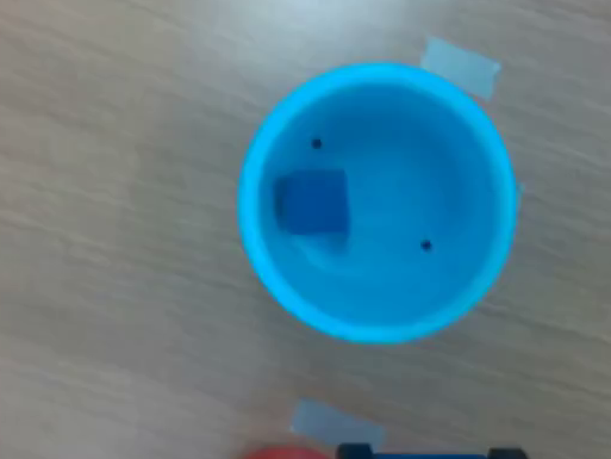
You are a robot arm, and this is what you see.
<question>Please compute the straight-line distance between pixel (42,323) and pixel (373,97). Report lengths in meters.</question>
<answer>Looks like 0.198 meters.</answer>
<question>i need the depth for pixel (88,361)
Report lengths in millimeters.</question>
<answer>About 358 millimeters.</answer>
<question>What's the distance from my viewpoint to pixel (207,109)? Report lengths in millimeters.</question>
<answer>It's roughly 338 millimeters from the lens.</answer>
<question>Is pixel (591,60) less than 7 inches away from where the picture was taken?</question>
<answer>nope</answer>
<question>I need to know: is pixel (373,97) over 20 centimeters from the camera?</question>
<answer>yep</answer>
